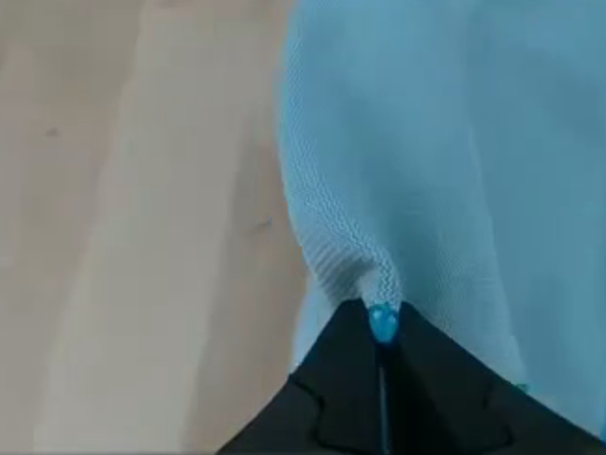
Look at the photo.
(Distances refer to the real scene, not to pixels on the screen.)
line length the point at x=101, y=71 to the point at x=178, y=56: 2.8 centimeters.
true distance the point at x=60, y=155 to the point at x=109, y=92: 2.9 centimeters.
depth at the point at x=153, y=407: 19.0 centimeters.
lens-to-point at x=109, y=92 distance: 22.0 centimeters.
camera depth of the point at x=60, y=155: 21.4 centimeters.
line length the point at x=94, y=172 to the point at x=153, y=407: 8.3 centimeters.
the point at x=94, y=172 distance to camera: 21.2 centimeters.
